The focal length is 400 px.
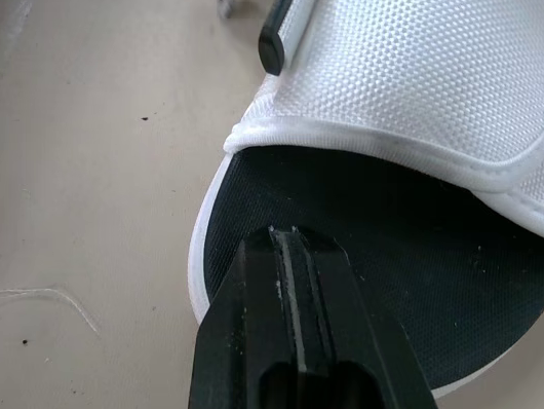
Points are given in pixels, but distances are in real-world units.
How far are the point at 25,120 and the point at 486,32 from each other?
0.135m

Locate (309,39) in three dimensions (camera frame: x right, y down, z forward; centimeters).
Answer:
(0.8, -3.7, 9.0)

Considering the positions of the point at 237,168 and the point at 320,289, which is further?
the point at 237,168

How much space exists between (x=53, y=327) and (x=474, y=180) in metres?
0.110

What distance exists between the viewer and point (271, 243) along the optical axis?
3.00 inches

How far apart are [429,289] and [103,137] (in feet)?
0.350

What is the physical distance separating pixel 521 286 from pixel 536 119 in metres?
0.042

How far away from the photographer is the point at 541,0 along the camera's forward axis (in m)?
0.105

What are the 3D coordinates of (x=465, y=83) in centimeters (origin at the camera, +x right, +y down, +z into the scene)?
(4.2, -2.6, 8.8)

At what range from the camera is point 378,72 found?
0.085m

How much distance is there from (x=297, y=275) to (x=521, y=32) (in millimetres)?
84

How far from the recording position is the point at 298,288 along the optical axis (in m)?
0.066

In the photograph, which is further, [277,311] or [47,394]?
[47,394]

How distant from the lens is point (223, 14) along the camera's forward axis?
15.6cm

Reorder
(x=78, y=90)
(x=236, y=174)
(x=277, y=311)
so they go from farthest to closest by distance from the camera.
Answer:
(x=78, y=90), (x=236, y=174), (x=277, y=311)

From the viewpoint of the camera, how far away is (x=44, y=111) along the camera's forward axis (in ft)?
0.419

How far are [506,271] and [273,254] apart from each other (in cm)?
7.0

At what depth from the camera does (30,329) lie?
4.04 inches

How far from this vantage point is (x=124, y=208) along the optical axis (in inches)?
4.66

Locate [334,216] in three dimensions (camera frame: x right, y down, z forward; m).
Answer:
(0.015, 0.003, 0.103)

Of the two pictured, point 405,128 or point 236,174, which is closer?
point 405,128

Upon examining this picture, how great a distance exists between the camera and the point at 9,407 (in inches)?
3.77

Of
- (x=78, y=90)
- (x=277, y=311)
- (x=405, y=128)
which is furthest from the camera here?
(x=78, y=90)
